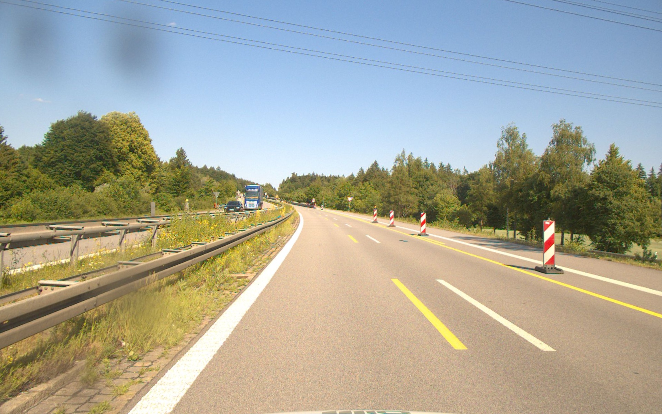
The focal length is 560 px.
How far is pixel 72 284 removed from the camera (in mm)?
5846

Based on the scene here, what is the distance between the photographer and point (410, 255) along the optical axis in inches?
704

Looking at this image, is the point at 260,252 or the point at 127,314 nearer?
the point at 127,314

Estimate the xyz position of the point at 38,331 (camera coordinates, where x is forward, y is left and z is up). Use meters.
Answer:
(4.36, 2.33, -0.95)

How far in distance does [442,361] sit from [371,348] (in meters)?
0.83

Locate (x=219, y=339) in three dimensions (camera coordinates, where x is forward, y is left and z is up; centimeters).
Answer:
(653, 138, -152)

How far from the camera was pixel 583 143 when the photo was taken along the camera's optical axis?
6861cm

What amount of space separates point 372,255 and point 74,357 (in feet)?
43.1

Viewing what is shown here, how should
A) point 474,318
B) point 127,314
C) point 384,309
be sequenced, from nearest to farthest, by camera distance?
point 127,314 < point 474,318 < point 384,309

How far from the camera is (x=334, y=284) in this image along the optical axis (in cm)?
1118

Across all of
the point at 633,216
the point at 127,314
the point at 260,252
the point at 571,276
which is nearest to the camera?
the point at 127,314

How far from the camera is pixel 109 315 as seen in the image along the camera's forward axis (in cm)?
610

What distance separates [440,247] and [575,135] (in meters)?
54.8

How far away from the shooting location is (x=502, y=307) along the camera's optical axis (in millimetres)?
8693

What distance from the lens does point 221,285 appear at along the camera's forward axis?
405 inches

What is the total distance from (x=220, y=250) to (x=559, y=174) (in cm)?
6482

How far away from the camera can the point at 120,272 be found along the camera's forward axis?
730 centimetres

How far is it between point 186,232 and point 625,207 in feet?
175

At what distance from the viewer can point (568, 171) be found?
6708 cm

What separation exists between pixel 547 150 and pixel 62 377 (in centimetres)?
7061

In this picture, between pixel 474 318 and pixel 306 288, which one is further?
pixel 306 288

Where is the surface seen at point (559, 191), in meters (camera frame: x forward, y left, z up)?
(65.17, -26.16, 1.29)

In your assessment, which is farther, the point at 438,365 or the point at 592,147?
the point at 592,147
